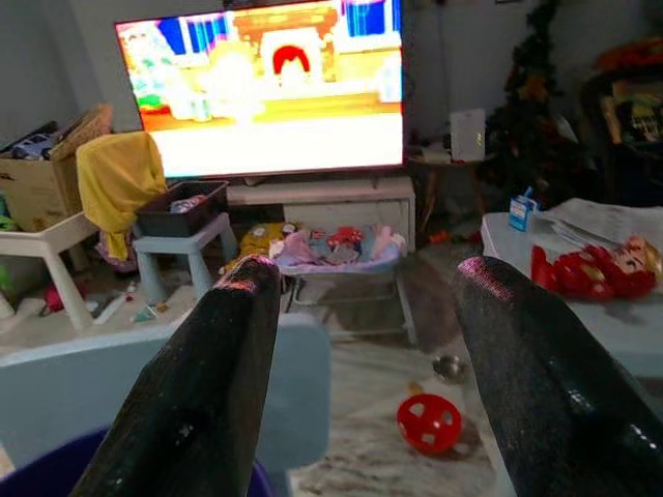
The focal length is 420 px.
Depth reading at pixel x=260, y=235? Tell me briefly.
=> Pixel x=260, y=235 lies at roughly 170.7 cm from the camera.
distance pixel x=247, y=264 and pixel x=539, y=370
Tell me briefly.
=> From pixel x=247, y=264 to pixel x=539, y=370 it is 5.9 cm.
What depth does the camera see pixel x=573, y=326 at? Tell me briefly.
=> The camera sees pixel x=573, y=326 at a depth of 6.8 cm.
